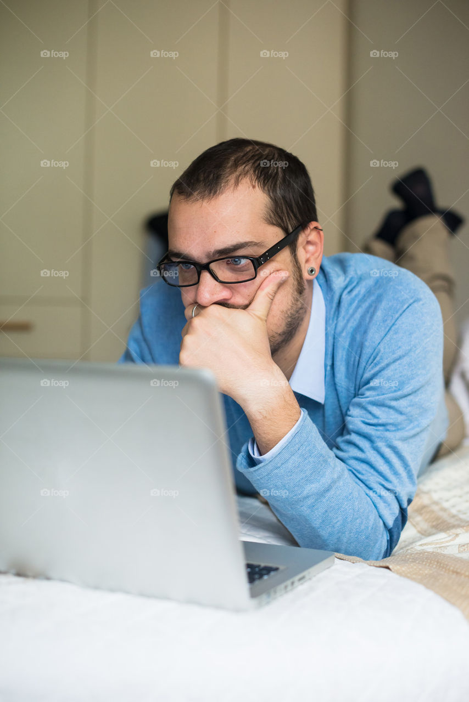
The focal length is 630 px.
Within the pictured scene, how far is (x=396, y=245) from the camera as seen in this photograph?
2.13 meters

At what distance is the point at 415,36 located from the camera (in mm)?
2201

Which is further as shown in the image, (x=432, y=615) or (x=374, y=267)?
(x=374, y=267)

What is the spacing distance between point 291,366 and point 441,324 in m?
0.28

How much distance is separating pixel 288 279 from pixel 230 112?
1612 mm

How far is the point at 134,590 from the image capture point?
1.93ft

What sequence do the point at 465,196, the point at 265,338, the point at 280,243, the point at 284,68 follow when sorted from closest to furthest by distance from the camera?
the point at 265,338
the point at 280,243
the point at 465,196
the point at 284,68

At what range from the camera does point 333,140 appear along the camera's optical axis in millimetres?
2479

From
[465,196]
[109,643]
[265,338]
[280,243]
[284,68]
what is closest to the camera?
[109,643]

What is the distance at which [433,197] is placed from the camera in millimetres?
2150

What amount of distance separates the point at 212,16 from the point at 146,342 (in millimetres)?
1753

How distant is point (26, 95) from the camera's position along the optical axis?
2.49 metres

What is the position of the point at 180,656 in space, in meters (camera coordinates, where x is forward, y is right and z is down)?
(0.50, -0.04, 0.24)

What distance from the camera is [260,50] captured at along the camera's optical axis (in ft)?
8.16

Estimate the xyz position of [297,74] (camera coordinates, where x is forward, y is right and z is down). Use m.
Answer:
(2.46, 0.25, -1.07)

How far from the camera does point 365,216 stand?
236 centimetres

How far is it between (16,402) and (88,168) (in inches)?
84.9

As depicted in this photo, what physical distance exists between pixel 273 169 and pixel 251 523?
2.01ft

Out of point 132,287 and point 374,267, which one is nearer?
point 374,267

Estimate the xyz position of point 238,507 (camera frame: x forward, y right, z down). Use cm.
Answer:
(116, 1, 29)

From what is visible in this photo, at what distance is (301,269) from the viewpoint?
3.72 ft

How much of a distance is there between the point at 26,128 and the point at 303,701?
8.09 feet

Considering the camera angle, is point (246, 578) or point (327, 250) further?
point (327, 250)
